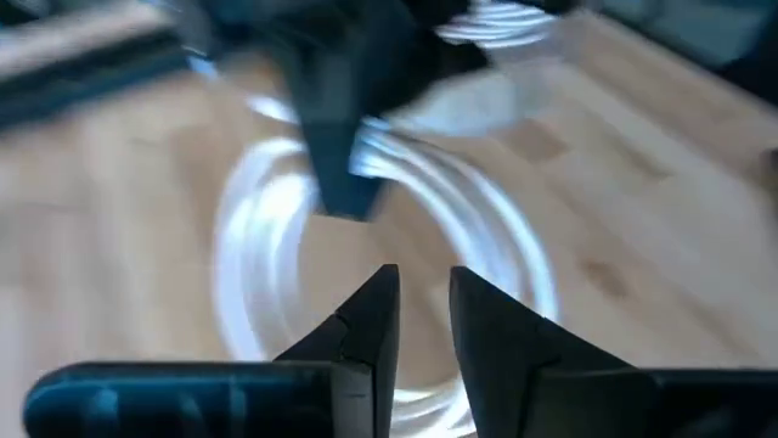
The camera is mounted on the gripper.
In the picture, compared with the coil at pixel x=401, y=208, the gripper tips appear lower.
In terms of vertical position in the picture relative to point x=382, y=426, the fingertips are further up.
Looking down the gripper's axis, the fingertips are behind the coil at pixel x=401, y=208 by 19.1 cm.
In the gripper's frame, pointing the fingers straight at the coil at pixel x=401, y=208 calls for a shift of 0.3 cm to the left and 3.8 cm down.
